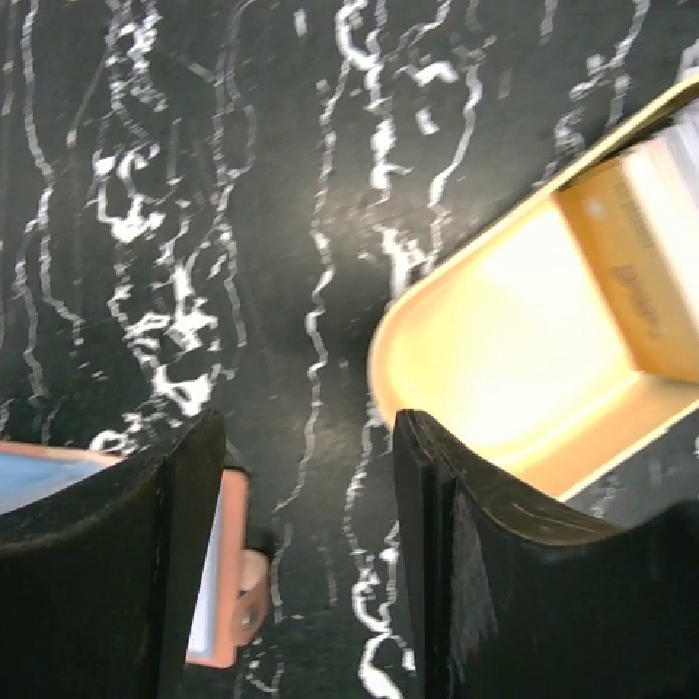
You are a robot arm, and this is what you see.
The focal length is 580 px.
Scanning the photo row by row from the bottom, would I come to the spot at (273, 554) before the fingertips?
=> Yes
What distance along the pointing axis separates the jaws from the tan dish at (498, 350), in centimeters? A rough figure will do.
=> 8 centimeters
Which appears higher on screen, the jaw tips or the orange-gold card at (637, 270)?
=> The orange-gold card at (637, 270)
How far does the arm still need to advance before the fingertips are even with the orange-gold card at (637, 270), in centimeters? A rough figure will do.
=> 8 centimeters
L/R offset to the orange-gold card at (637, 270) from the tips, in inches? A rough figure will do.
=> Right by 5 inches
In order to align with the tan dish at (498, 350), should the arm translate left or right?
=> Right
